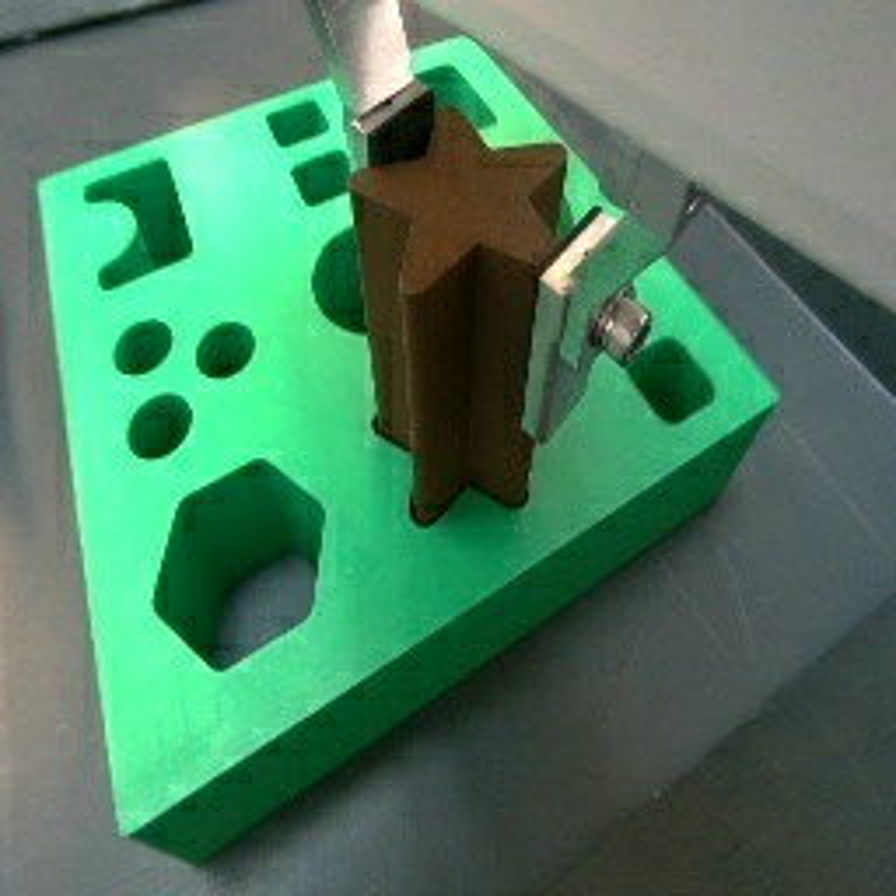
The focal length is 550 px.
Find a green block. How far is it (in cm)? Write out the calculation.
Pixel: (215, 365)
Endpoints: (124, 151), (483, 660)
Span in pixels = √((483 − 124)² + (660 − 151)²) = 623 px
True span ≈ 23.9 cm
Depth = focal length × true span / span in pixels = 550 × 23.9 / 623 = 21.1 cm
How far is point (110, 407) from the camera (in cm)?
19.0
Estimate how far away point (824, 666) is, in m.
0.196
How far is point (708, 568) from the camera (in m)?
0.219
